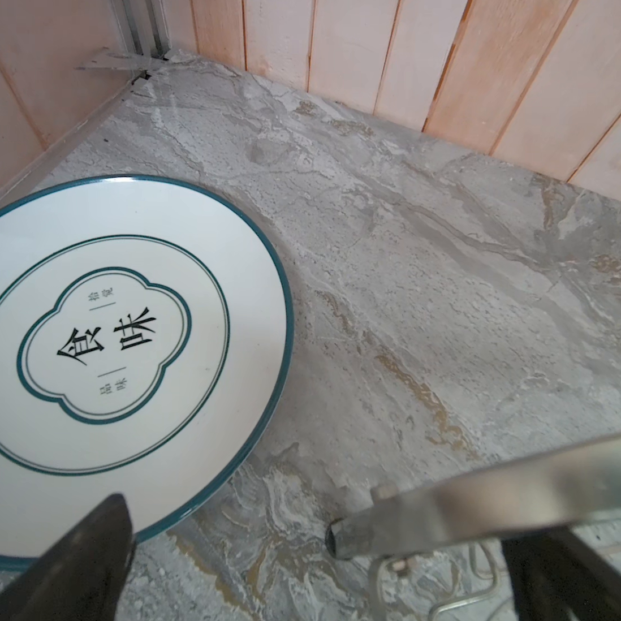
Moving the rack tube seen at column 546, row 496 which way, left or right, would make it more off-centre in the picture?
Right.

Which way should the green-ringed plate seen at column 76, row 367 slide to get closer to the centre of the photo, left or right?
Right.

